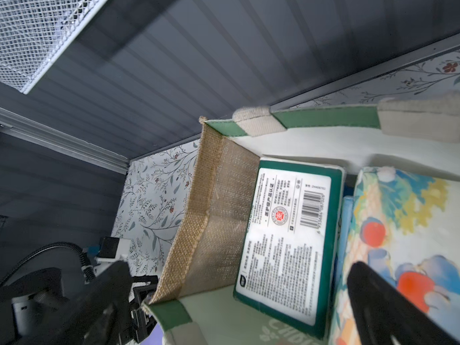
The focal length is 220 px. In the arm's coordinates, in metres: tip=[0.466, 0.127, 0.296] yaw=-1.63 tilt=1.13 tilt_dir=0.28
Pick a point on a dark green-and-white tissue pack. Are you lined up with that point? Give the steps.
Dark green-and-white tissue pack: at (291, 244)
Going straight down, the gripper lands at: (335, 285)
Offset right in the picture ≈ -0.030 m
Offset up in the picture ≈ 0.031 m
Picture right, in the arm's axes = (cos(yaw), sin(yaw)) = (cos(-1.63), sin(-1.63)) = (-0.059, -0.998)
Picture up, in the arm's axes = (-sin(yaw), cos(yaw)) = (0.998, -0.059)
Move = offset right × picture right + offset up × picture up = -0.030 × (-0.059, -0.998) + 0.031 × (0.998, -0.059) = (0.033, 0.028) m
New position = tip + move = (0.466, 0.127) + (0.033, 0.028) = (0.499, 0.155) m
Distance to move = √(0.033² + 0.028²) = 0.043 m
Lined up (within 0.02 m)? 0.043 ≥ 0.02, so no
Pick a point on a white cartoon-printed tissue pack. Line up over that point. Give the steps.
White cartoon-printed tissue pack: at (432, 227)
Going straight down, the gripper lands at: (335, 285)
Offset right in the picture ≈ 0.077 m
Offset up in the picture ≈ 0.029 m
Picture right, in the arm's axes = (cos(yaw), sin(yaw)) = (cos(-1.63), sin(-1.63)) = (-0.059, -0.998)
Picture up, in the arm's axes = (-sin(yaw), cos(yaw)) = (0.998, -0.059)
Move = offset right × picture right + offset up × picture up = 0.077 × (-0.059, -0.998) + 0.029 × (0.998, -0.059) = (0.024, -0.079) m
New position = tip + move = (0.466, 0.127) + (0.024, -0.079) = (0.490, 0.048) m
Distance to move = √(0.024² + (-0.079)²) = 0.083 m
Lined up before moving (within 0.02 m)? 0.083 ≥ 0.02, so no
